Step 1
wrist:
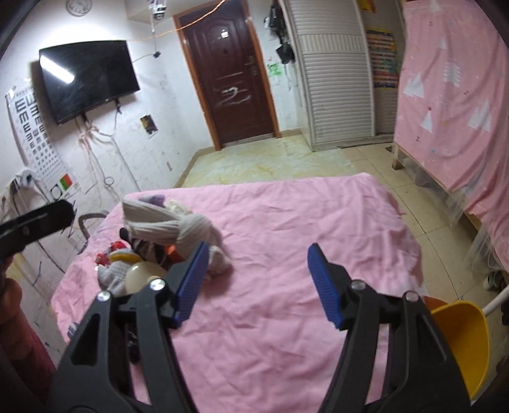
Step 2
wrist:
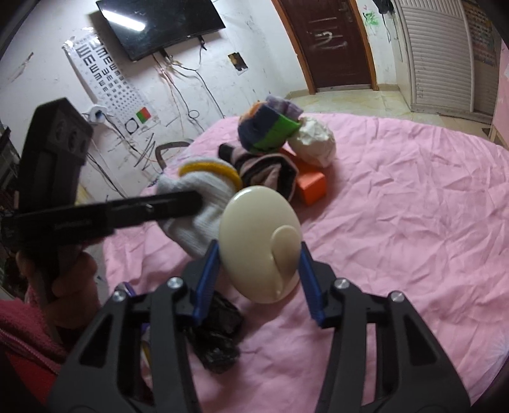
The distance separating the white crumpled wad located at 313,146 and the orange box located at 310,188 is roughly 0.04 m.
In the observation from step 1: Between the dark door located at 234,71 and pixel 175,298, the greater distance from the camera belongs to the dark door located at 234,71.
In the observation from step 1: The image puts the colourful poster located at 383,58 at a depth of 1.32 m.
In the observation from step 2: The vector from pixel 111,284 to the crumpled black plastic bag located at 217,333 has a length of 0.22 m.
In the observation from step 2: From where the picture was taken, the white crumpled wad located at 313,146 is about 0.16 m away.
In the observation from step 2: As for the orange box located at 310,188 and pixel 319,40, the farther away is pixel 319,40.
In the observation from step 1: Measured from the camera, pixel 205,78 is 2.08 m away.
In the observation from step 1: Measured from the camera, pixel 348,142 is 1.91 m away.
